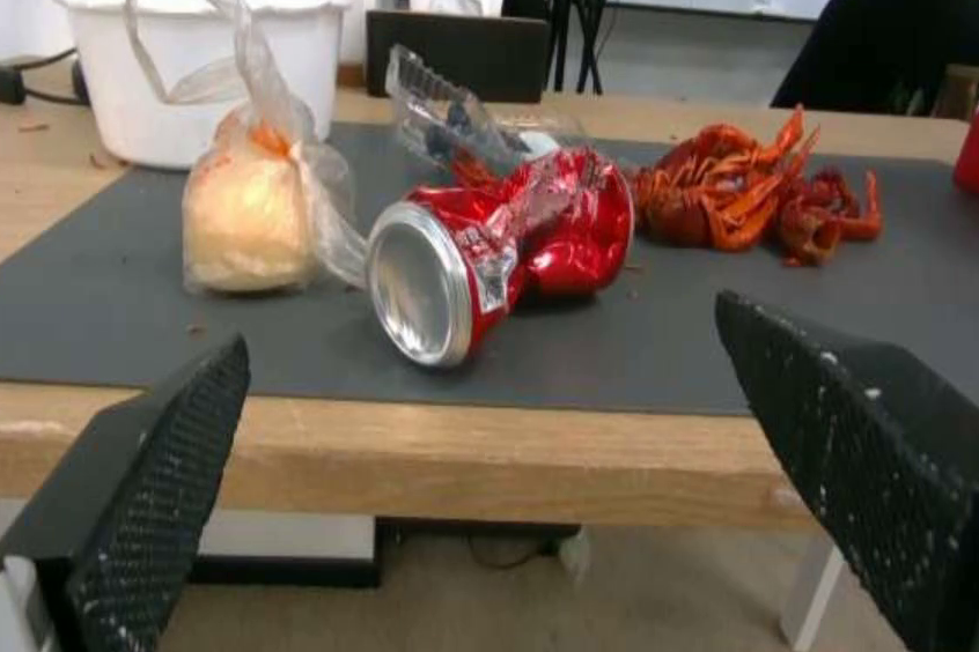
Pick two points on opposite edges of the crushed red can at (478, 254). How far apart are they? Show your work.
Real span ≈ 13.4 cm
Edges: (375, 308), (623, 179)
Span in the image = √((623 − 375)² + (308 − 179)²) = 280 px
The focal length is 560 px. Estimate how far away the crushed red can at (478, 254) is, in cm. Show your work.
Distance from the camera = focal length × real span / span in the image = 560 × 13.4 / 280 = 26.8 cm
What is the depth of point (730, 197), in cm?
38.6
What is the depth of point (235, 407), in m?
0.113
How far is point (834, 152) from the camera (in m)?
0.629
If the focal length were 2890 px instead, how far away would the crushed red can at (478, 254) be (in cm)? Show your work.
Distance from the camera = focal length × real span / span in the image = 2890 × 13.4 / 280 = 138.3 cm
